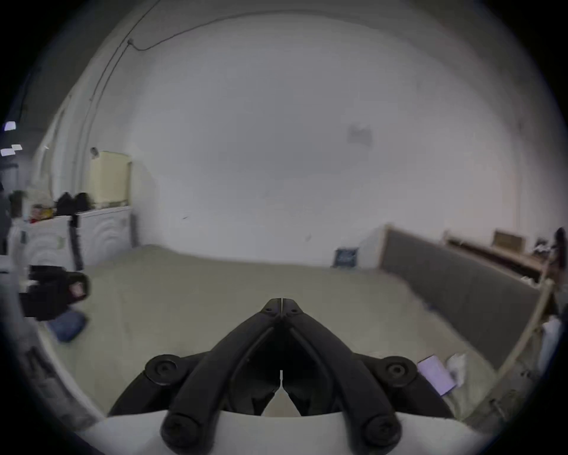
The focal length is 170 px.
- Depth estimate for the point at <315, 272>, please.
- About 108.5 cm
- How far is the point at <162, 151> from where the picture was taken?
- About 114.1 cm
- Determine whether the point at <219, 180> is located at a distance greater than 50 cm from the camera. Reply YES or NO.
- YES
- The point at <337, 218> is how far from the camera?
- About 116.1 cm
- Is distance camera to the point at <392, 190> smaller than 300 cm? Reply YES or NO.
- YES
